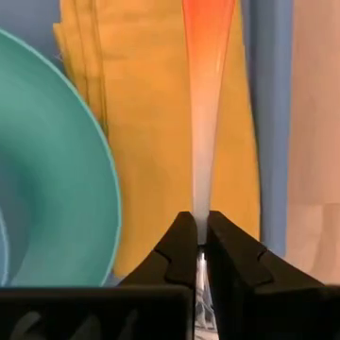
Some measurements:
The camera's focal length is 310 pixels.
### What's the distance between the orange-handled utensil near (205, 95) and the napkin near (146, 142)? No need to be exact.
135 mm.

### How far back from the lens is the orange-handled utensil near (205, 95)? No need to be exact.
95 mm.

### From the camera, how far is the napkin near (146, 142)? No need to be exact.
227 mm.

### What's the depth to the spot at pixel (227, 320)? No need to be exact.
74 mm.

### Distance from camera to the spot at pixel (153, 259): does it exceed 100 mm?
No.

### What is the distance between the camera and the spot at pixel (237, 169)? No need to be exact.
223 mm.

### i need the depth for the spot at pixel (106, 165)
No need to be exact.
215 mm.

